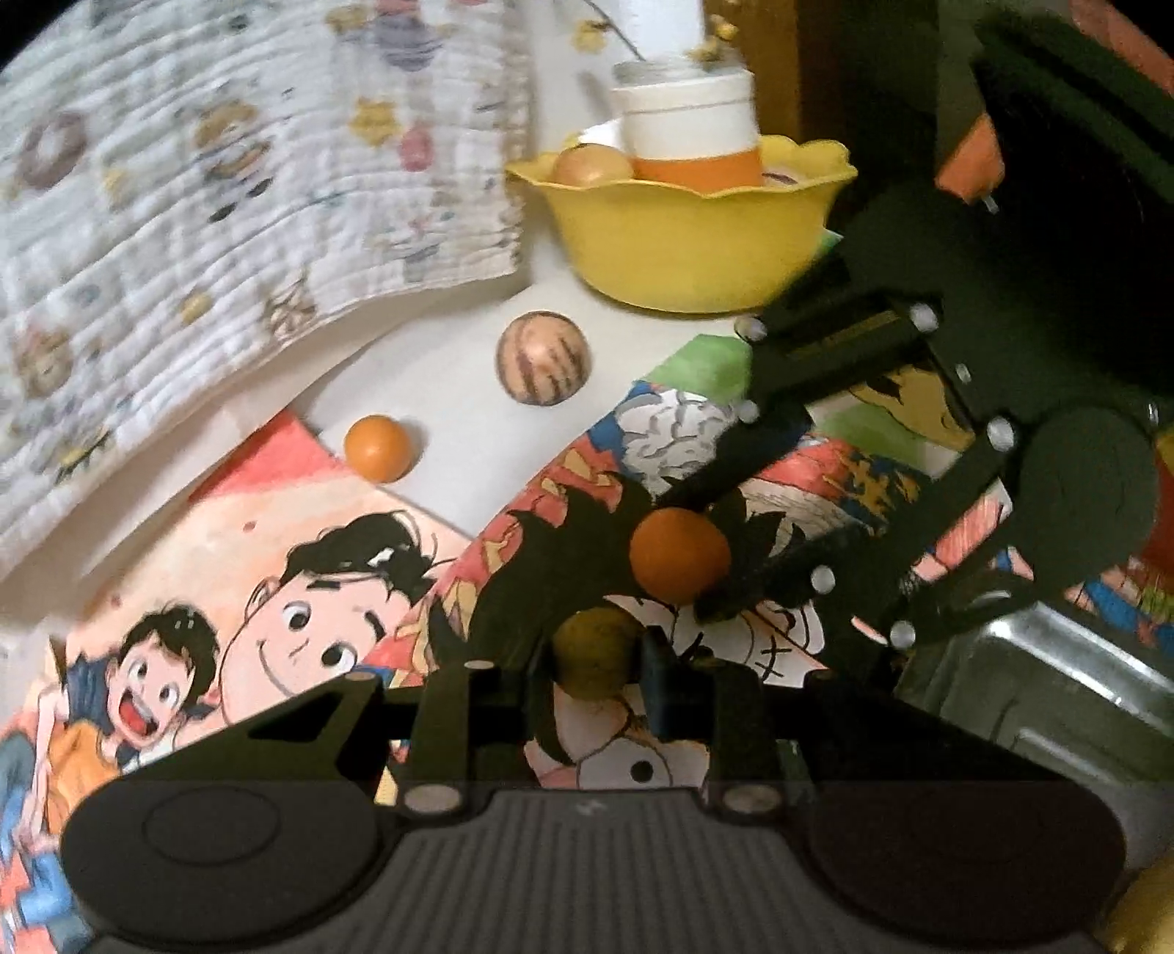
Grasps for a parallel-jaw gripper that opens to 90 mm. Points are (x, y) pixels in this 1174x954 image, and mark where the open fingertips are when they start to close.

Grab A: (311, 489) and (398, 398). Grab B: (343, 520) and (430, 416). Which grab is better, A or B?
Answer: B

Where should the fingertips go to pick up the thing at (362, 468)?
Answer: [[341, 497], [423, 432]]

